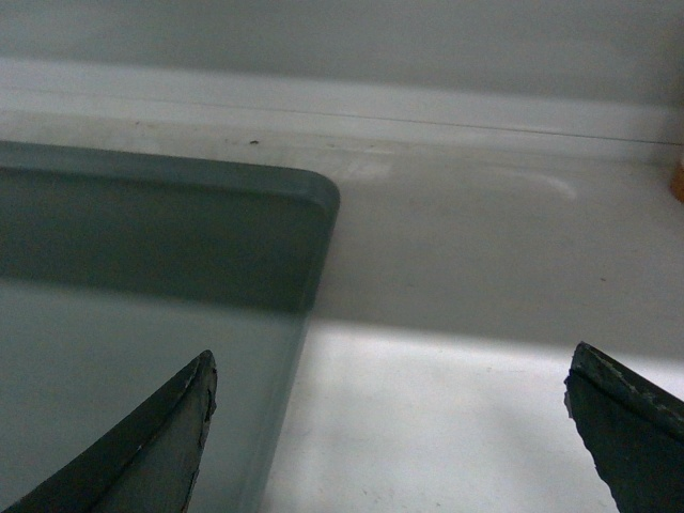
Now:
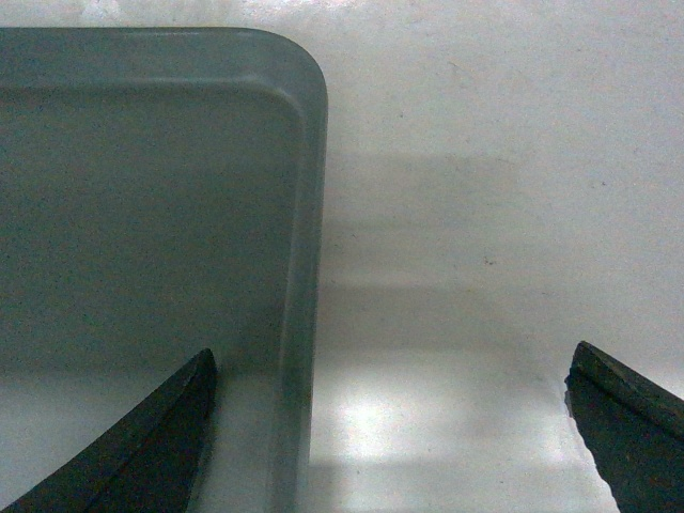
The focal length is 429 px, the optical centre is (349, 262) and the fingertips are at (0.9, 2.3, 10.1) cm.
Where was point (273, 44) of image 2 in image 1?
[316, 178]
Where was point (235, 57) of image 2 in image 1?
[297, 182]
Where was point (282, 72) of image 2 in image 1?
[318, 190]
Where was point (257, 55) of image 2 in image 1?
[308, 182]
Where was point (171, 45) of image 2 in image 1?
[272, 175]
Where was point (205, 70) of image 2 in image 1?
[282, 186]
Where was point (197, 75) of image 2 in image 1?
[278, 188]
